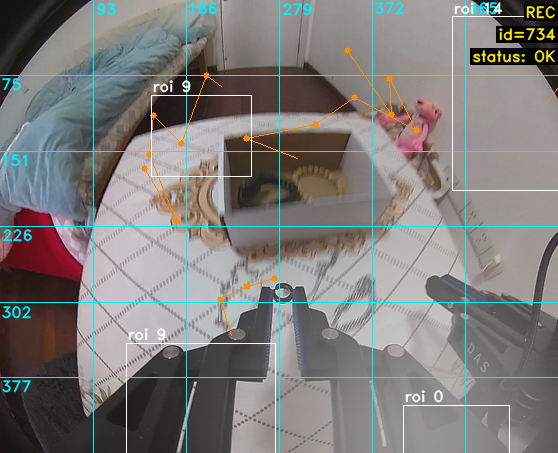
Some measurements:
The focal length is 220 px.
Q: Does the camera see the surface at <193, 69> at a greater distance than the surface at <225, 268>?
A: yes
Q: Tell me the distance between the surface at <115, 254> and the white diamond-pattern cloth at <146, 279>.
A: 7.0 cm
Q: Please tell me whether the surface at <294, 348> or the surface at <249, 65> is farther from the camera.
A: the surface at <249, 65>
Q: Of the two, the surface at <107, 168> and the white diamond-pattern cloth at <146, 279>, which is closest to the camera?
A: the white diamond-pattern cloth at <146, 279>
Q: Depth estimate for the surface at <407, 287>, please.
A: 22.8 cm
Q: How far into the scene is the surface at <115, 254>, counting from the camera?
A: 22.5 cm
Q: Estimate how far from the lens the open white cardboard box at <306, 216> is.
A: 20.7 cm
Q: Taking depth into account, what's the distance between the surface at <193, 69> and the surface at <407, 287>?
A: 255.0 cm
